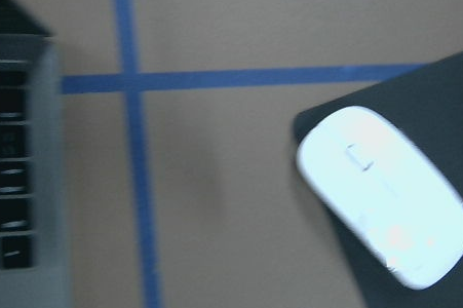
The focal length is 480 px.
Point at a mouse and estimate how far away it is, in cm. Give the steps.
Pixel: (358, 162)
Endpoints: (320, 121), (455, 264)
Span in pixels = sqrt((455 - 320)^2 + (264 - 121)^2) = 197 px
True span: about 11.8 cm
Depth = focal length * true span / span in pixels = 480 * 11.8 / 197 = 28.8 cm
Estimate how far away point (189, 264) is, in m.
0.263
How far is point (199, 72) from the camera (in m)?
0.268
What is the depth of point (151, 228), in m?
0.260
